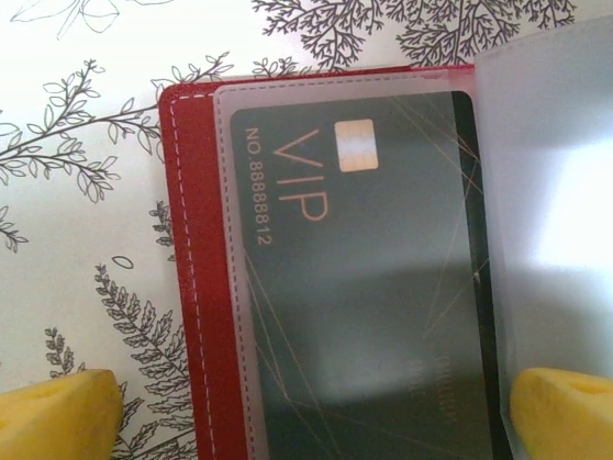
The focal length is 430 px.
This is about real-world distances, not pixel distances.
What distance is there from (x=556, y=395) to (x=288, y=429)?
0.054 m

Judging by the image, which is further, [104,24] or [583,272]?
[104,24]

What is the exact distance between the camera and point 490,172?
9.3 centimetres

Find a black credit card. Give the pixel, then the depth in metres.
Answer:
(375, 295), 0.092 metres

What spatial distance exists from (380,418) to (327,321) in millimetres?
24

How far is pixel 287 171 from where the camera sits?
0.309ft

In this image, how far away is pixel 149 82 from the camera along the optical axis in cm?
10.6

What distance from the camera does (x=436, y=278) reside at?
92 millimetres

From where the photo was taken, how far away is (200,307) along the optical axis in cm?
9.3

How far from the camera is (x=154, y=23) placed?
108 millimetres

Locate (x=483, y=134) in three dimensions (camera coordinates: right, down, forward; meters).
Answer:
(0.040, -0.021, 0.094)

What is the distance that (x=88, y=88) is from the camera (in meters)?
0.106

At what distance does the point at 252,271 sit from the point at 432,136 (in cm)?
5.0

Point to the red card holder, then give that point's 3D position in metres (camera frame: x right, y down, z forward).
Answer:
(193, 295), at (-0.024, 0.014, 0.094)

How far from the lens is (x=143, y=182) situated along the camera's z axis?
104mm

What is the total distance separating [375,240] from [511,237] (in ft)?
0.097

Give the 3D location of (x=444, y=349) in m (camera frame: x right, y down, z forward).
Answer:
(0.030, 0.026, 0.092)
